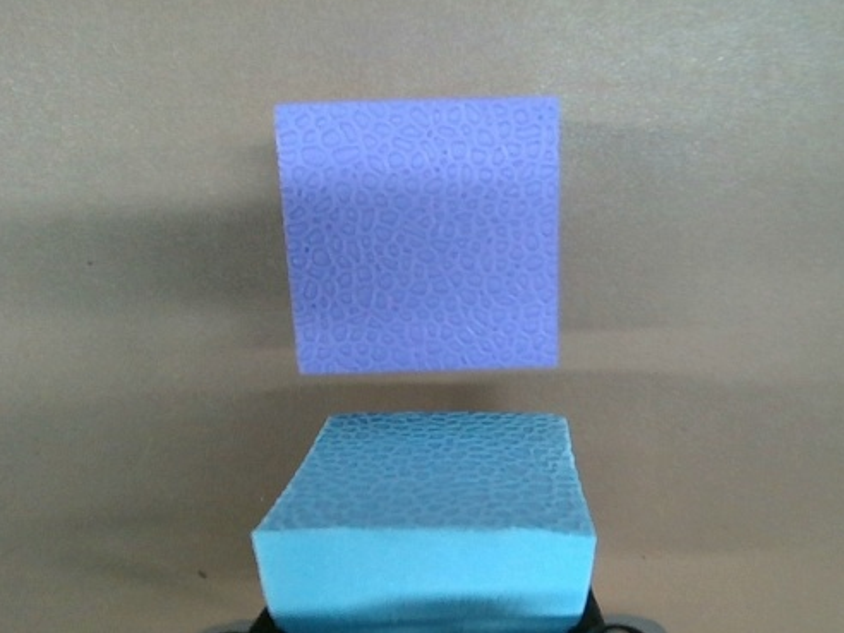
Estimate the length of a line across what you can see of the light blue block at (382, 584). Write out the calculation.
Actual size ≈ 5.8 cm
Opposite edges: (263, 584), (589, 584)
Size in pixels = 589 − 263 = 326 px
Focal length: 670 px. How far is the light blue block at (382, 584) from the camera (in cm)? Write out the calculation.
Depth = focal length × actual size ÷ size in pixels = 670 × 5.8 ÷ 326 = 11.9 cm
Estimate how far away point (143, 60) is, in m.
0.188
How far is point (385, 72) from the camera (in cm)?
19.0
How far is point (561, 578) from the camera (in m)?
0.117
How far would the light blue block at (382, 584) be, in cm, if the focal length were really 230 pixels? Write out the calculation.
Depth = focal length × actual size ÷ size in pixels = 230 × 5.8 ÷ 326 = 4.1 cm
